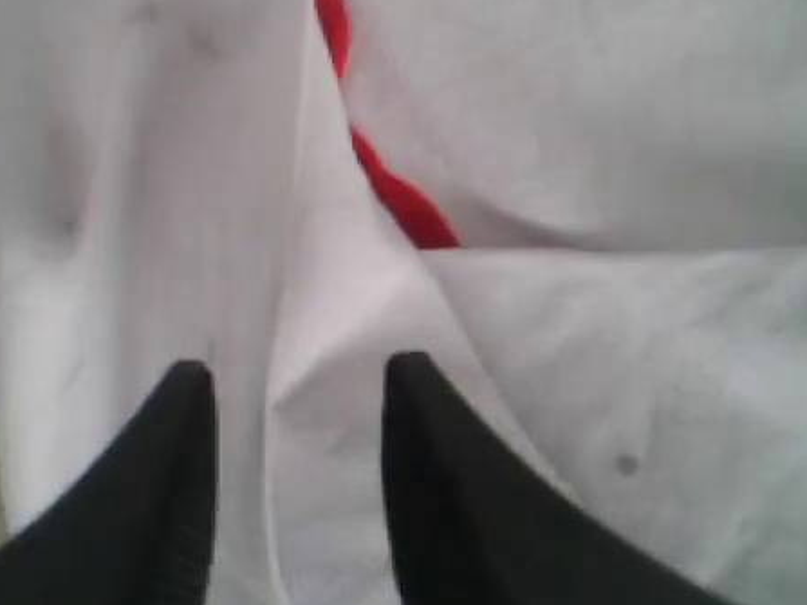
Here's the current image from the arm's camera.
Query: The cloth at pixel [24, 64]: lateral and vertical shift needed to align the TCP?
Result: Pointing the fingers straight at the cloth at pixel [24, 64] calls for a shift of 4.9 cm left and 3.4 cm up.
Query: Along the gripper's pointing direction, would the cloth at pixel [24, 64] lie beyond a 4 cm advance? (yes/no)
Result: Yes.
